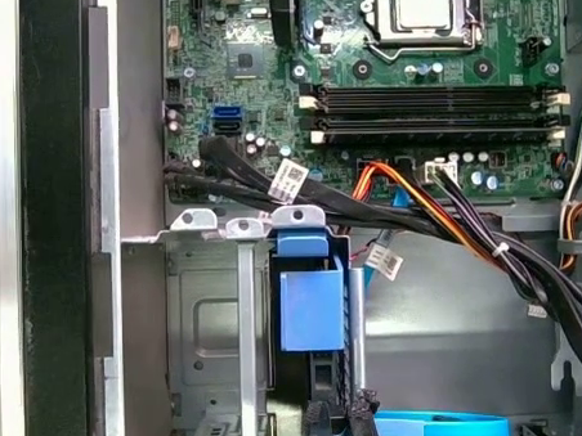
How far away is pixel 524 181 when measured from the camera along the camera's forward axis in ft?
1.016

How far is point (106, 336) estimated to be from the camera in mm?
155

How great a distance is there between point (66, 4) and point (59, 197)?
5.7 centimetres

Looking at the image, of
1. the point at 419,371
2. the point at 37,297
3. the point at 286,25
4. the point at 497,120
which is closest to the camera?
the point at 37,297

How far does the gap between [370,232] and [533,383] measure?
0.156 m

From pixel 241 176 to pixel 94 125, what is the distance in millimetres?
104

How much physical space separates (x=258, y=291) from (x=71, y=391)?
2.53 inches

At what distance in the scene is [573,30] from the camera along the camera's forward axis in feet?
1.027

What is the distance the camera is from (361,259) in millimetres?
274

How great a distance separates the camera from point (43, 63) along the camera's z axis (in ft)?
0.498

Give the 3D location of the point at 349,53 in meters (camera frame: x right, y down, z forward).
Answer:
(0.036, -0.101, 0.311)

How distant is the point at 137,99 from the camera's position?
0.819 feet

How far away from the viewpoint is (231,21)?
0.312m

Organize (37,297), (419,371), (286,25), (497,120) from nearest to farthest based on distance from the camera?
(37,297), (286,25), (497,120), (419,371)

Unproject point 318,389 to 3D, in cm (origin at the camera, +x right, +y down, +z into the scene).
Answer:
(0.9, 5.7, 16.9)

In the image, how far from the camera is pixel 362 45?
1.021ft

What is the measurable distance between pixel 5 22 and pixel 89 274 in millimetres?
258

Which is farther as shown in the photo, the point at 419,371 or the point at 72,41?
the point at 419,371

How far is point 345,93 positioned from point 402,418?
0.186 meters

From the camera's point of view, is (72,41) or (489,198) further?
(489,198)

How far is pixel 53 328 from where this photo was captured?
149 millimetres

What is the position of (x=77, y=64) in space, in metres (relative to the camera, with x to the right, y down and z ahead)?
(-0.063, -0.045, 0.152)

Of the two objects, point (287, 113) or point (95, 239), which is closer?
point (95, 239)
